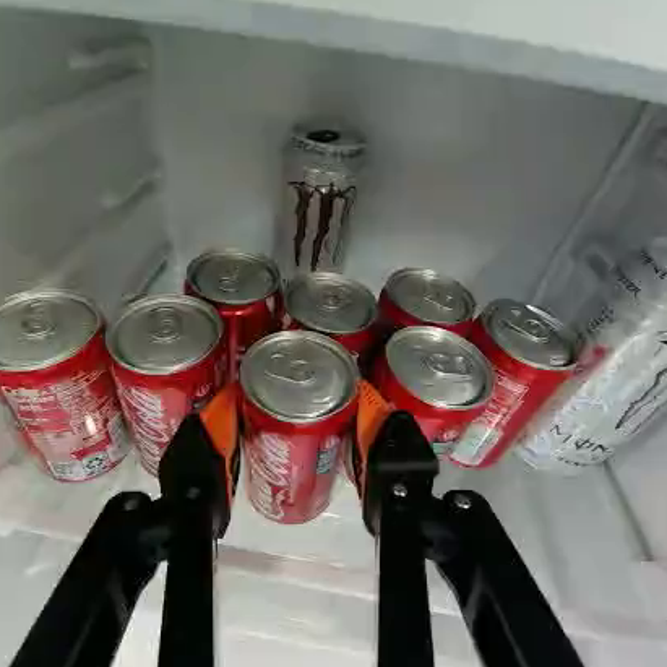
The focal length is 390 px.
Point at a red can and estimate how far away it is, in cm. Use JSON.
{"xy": [38, 346], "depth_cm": 16.9}
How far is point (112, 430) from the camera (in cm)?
20.8
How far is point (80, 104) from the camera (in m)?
0.228
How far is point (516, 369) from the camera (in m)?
0.206
